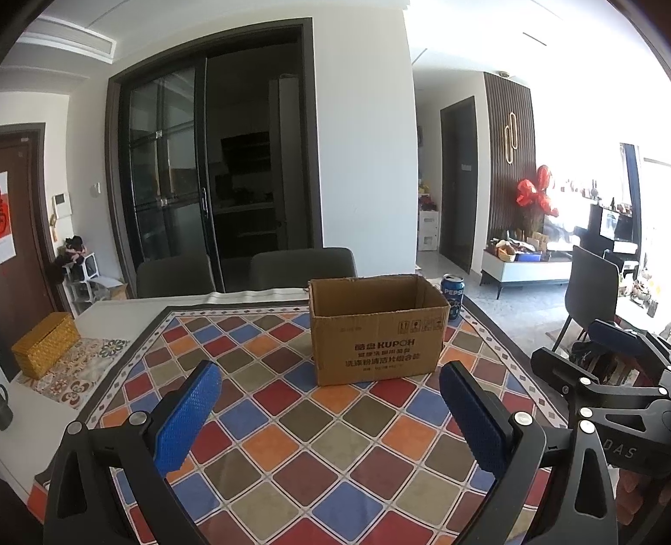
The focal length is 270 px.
Please report the distance between the lens and the spot at x=201, y=104. Report lengths in m. Roughly 1.32 m from the viewpoint.
What's the range from the camera to the spot at x=134, y=340? Report lengths in m. Looks like 0.57 m.
Tell me whether the spot at x=251, y=205 is closer to the camera than the spot at x=210, y=182. No.
